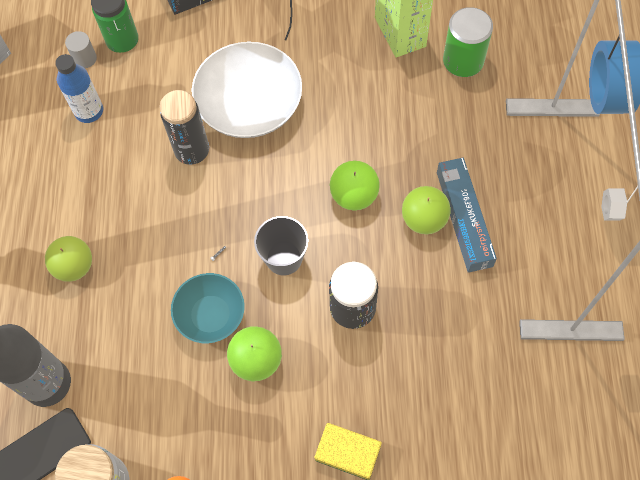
I want to know how far the surface at (95, 28) is from the camera. (Unit: feet) Digits only. -> 5
distance camera the bowl seen at (207, 308)
(Unit: feet) Digits only. -> 5
In this picture, how far from the camera is the surface at (327, 55)? (Unit: feet) Digits only. -> 5
